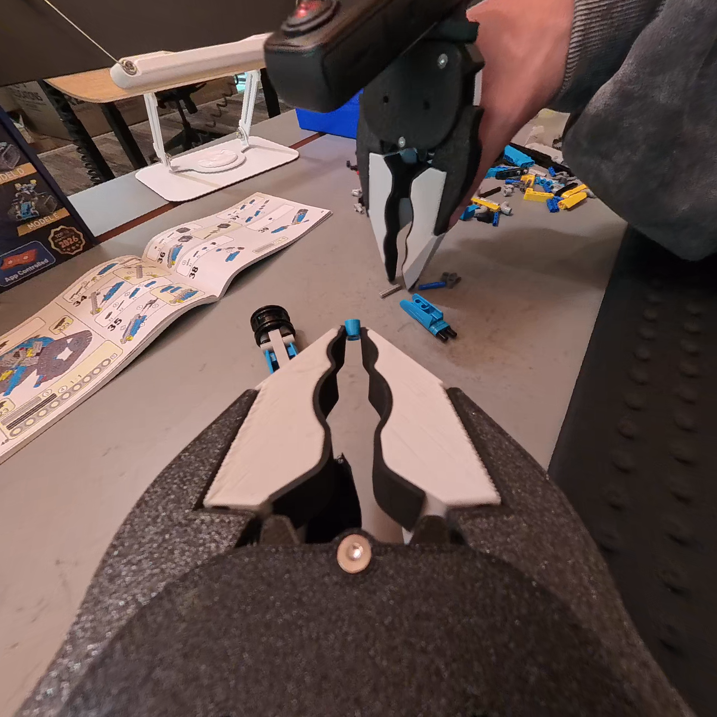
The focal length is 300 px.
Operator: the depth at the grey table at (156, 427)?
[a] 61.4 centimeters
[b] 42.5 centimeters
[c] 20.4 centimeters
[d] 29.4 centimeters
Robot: c
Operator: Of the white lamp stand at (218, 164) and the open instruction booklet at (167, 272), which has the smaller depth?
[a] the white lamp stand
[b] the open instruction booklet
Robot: b
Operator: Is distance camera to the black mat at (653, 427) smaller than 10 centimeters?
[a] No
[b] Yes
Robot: a
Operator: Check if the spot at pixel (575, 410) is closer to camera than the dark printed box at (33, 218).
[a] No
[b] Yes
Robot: b
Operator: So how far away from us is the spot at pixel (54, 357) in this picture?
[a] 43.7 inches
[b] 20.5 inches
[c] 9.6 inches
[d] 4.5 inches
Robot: c
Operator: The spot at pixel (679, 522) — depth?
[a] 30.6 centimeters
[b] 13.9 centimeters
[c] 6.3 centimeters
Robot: b
